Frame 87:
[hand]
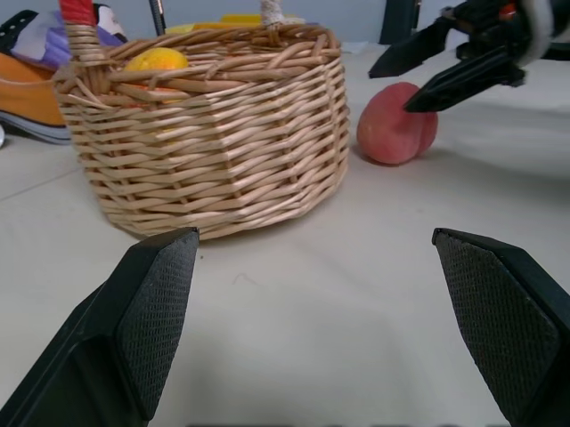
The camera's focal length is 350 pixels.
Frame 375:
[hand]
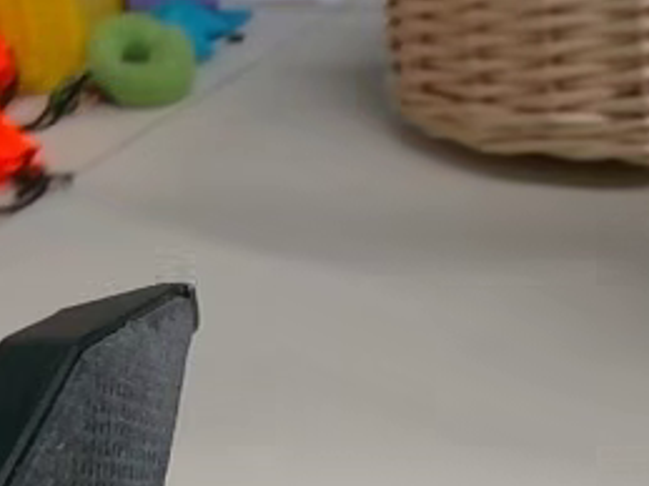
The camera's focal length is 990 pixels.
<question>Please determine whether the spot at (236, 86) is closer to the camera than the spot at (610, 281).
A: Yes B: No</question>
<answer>B</answer>
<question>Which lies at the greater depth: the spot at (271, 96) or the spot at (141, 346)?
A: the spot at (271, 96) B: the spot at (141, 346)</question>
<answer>A</answer>
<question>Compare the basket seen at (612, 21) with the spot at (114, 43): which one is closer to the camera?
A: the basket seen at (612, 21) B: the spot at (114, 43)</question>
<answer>A</answer>
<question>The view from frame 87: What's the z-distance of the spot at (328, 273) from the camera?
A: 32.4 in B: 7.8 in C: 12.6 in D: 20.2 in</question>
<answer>B</answer>
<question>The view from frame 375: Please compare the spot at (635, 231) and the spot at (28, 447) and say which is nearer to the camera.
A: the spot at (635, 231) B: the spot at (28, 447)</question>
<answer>B</answer>
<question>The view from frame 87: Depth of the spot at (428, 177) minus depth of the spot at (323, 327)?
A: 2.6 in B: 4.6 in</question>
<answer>B</answer>
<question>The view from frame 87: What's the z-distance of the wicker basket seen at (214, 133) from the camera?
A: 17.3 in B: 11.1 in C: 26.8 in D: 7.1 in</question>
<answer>D</answer>
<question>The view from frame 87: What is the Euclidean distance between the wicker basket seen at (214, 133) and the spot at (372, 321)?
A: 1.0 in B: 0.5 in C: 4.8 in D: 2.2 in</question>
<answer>C</answer>
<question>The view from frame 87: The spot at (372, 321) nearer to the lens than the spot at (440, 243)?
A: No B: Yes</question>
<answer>A</answer>
